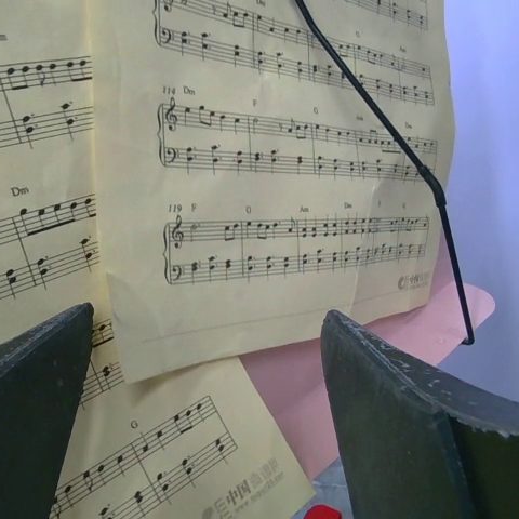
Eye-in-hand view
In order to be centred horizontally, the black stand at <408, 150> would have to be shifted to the left.
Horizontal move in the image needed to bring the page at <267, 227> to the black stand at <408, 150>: right.
